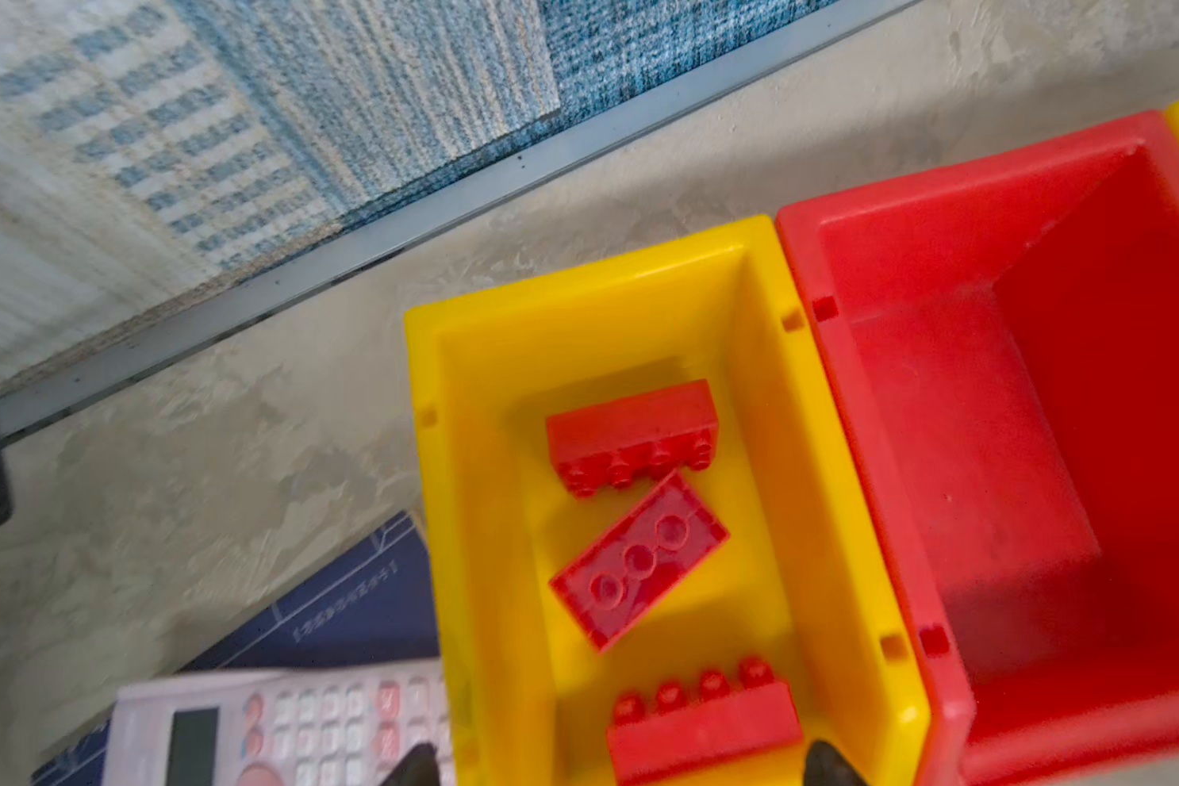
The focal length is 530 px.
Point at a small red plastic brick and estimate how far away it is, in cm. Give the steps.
Location: (619, 441)
Edge pixels: (550, 460), (717, 420)
Size in pixels = sqrt((717 - 550)^2 + (460 - 420)^2) = 172 px
Physical size: about 6.3 cm
Distance = focal length * physical size / size in pixels = 530 * 6.3 / 172 = 19.4 cm
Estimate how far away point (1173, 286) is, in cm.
15.9
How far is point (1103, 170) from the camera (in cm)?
16.6
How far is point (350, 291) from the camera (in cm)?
26.3
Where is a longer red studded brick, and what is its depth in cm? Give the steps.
Location: (704, 731)
Edge pixels: (607, 746), (791, 695)
Size in pixels = sqrt((791 - 607)^2 + (746 - 695)^2) = 191 px
Physical size: about 6.3 cm
Distance = focal length * physical size / size in pixels = 530 * 6.3 / 191 = 17.5 cm
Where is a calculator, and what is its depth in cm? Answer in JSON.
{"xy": [248, 758], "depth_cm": 19.5}
